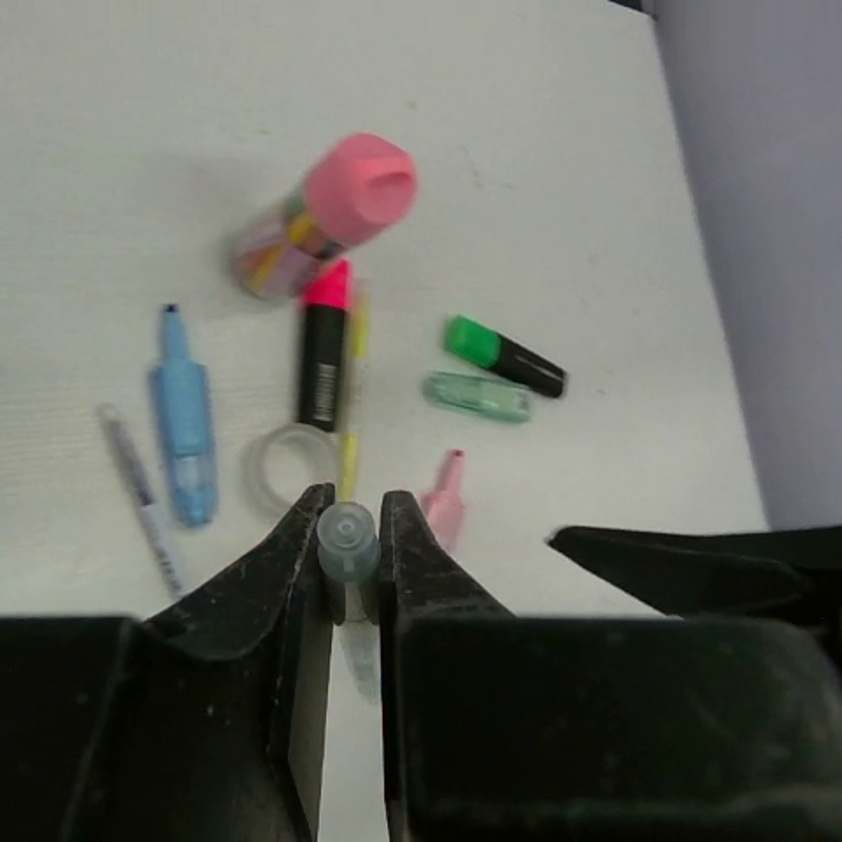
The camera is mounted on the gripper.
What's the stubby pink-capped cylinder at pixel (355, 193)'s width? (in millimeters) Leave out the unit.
36
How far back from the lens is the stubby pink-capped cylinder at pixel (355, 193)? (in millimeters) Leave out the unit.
288
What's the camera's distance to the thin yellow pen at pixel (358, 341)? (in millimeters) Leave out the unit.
424
